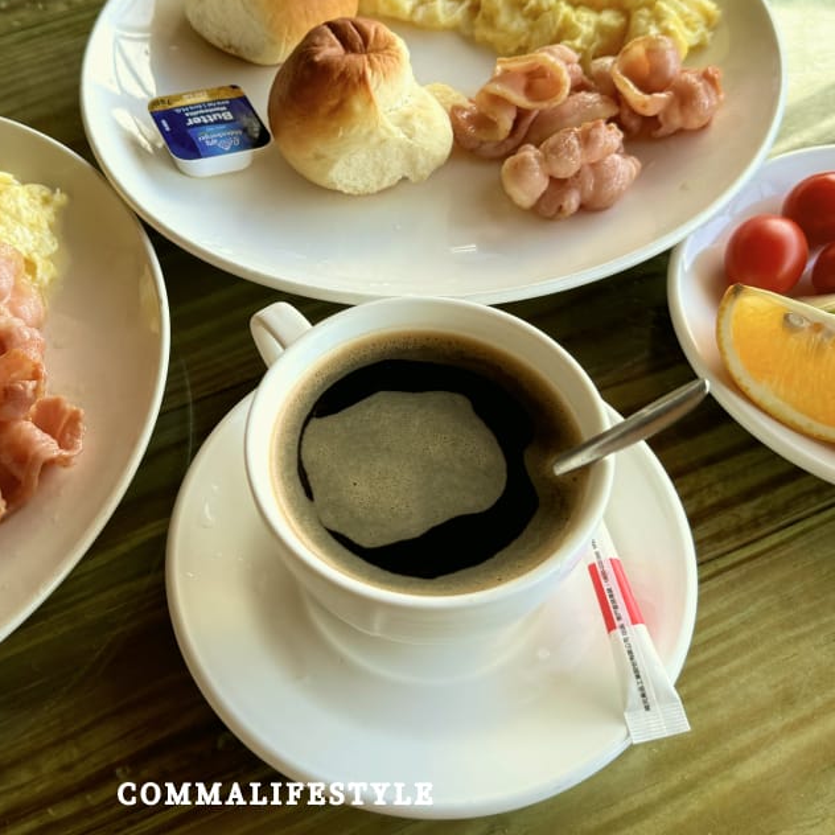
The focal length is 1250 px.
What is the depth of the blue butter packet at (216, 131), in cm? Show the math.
Edge pixels: (163, 142), (264, 124)
True size ~ 4.0 cm
Size in pixels = sqrt((264 - 163)**2 + (142 - 124)**2) = 103 px
Depth = focal length * true size / size in pixels = 1250 * 4.0 / 103 = 48.5 cm
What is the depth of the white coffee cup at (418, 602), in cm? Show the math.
Edge pixels: (427, 300), (427, 669)
True size ~ 9.4 cm
Size in pixels = 669 - 300 = 369 px
Depth = focal length * true size / size in pixels = 1250 * 9.4 / 369 = 31.8 cm
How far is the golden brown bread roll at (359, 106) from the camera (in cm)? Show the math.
Edge pixels: (266, 110), (448, 112)
True size ~ 6.7 cm
Size in pixels = sqrt((448 - 266)**2 + (112 - 110)**2) = 182 px
Depth = focal length * true size / size in pixels = 1250 * 6.7 / 182 = 46.0 cm
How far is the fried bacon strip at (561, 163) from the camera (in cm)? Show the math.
Edge pixels: (514, 205), (635, 156)
True size ~ 4.7 cm
Size in pixels = sqrt((635 - 514)**2 + (205 - 156)**2) = 131 px
Depth = focal length * true size / size in pixels = 1250 * 4.7 / 131 = 44.8 cm
